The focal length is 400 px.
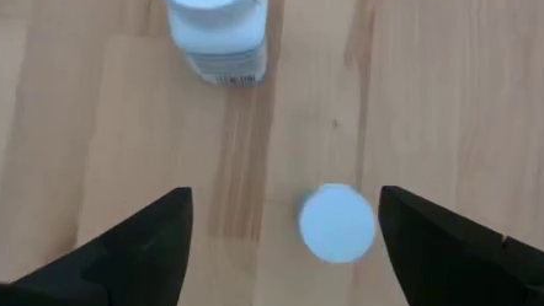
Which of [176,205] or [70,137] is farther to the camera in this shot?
[70,137]

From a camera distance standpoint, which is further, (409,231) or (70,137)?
(70,137)

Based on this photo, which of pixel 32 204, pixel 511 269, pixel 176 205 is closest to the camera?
pixel 511 269

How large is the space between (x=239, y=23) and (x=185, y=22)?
0.02 meters

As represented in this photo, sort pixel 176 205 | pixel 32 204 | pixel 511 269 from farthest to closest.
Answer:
1. pixel 32 204
2. pixel 176 205
3. pixel 511 269

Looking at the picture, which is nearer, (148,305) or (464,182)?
(148,305)

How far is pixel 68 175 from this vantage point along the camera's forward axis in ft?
0.66

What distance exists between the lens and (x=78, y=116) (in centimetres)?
20.5

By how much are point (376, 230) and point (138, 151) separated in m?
0.13

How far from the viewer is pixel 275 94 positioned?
0.673 feet

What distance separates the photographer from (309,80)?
0.675ft

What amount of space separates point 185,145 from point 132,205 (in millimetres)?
41

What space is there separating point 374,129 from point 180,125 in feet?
0.33

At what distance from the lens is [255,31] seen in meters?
0.15

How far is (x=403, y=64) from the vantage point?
20.6 centimetres

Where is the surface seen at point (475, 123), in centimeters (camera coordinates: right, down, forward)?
(10.1, -1.5, 20.4)

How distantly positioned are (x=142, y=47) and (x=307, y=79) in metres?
0.09

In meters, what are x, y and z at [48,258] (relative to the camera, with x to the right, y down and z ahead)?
(-0.115, 0.055, 0.199)

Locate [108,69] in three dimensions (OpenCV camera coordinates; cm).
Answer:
(-8.8, -4.5, 20.6)

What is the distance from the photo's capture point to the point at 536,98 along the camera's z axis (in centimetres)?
20.5

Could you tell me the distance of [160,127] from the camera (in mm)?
204

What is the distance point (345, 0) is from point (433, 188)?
0.11 metres

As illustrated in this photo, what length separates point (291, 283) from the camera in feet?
0.65
